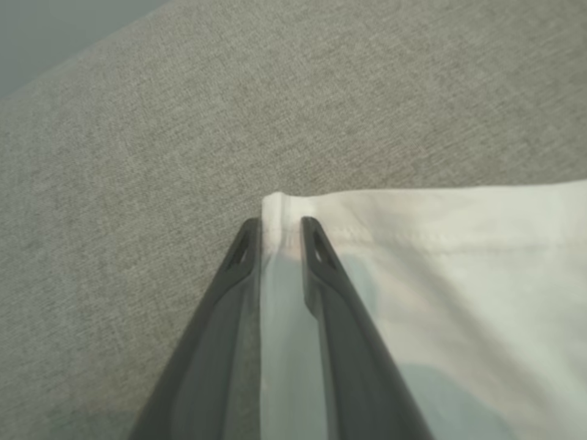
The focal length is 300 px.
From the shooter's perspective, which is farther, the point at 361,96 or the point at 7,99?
the point at 7,99

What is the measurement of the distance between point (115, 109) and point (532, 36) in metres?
0.17

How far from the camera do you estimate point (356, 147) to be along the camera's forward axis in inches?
4.17

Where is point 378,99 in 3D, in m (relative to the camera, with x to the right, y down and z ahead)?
(0.031, -0.045, 0.111)

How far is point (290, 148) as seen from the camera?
0.11m

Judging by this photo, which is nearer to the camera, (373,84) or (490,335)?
(490,335)

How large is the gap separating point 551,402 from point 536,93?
9.7 cm

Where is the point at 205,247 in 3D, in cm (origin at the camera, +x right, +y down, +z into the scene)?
(-3.0, 1.0, 10.1)

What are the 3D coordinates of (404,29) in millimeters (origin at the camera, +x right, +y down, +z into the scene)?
(45, -77, 119)

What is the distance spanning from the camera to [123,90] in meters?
0.13

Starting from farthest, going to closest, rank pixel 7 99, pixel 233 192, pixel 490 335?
pixel 7 99
pixel 233 192
pixel 490 335

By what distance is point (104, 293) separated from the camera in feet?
0.33

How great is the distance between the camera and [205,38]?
5.17 inches

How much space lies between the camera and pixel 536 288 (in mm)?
86

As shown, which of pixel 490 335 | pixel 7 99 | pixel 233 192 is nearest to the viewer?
pixel 490 335

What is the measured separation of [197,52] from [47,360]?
135 mm

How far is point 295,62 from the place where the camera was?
12.0 centimetres

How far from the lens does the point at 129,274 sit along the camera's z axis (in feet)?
0.33

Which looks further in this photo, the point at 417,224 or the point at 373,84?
the point at 373,84

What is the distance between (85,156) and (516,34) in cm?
17.8

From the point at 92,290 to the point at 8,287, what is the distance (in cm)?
3.8

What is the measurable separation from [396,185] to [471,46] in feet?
0.21

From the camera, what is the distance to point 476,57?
0.11 meters
